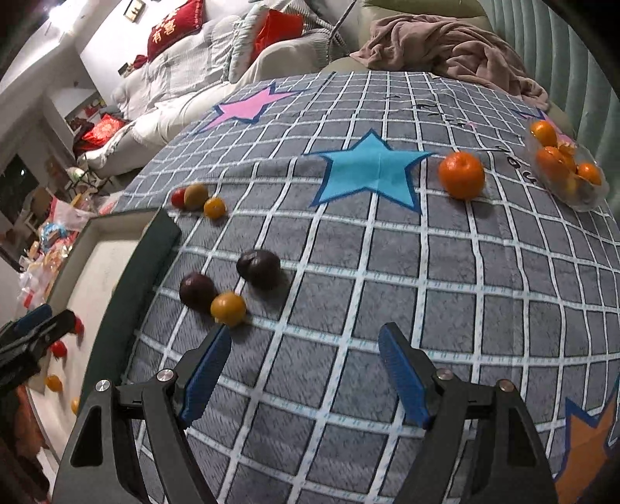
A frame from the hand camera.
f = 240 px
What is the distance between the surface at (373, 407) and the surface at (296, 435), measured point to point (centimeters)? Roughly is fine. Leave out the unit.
4

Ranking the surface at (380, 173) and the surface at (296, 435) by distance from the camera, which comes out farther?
surface at (380, 173)

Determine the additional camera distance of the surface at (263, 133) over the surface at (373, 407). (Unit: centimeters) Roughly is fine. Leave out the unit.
18

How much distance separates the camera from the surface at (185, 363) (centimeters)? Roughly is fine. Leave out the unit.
8

